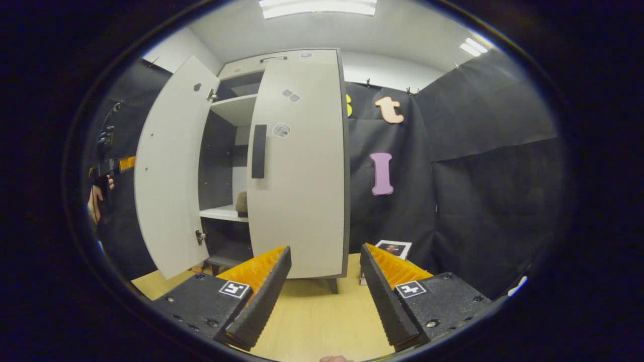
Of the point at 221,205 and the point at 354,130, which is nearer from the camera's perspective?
the point at 221,205

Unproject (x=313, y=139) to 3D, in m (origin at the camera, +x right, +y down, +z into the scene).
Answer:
(-0.026, -0.143, 0.424)

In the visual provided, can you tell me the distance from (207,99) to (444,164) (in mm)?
1360

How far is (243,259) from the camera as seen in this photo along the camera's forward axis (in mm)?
469

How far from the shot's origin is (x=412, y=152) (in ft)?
3.215

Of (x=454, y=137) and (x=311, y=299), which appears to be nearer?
(x=311, y=299)

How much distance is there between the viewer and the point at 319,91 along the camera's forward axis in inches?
16.89

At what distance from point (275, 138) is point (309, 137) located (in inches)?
3.73

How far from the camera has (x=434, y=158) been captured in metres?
0.921

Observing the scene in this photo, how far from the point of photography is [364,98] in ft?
3.356

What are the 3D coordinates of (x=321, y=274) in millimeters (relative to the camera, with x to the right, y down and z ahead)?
(-4, 307, 417)

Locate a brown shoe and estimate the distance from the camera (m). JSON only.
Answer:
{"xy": [242, 202], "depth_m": 0.413}

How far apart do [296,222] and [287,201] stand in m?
0.068

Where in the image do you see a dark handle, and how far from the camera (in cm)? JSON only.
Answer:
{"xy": [259, 151], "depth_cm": 38.7}

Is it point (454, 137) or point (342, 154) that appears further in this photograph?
point (454, 137)

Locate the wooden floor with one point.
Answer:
(317,311)

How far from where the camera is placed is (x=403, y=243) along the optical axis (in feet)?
2.212

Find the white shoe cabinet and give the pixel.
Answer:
(282,62)

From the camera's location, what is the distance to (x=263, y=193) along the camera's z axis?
408 mm

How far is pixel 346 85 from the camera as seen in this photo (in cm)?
101.6

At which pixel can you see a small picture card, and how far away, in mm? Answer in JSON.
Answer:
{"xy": [393, 247], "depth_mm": 645}

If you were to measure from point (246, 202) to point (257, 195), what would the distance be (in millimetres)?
46
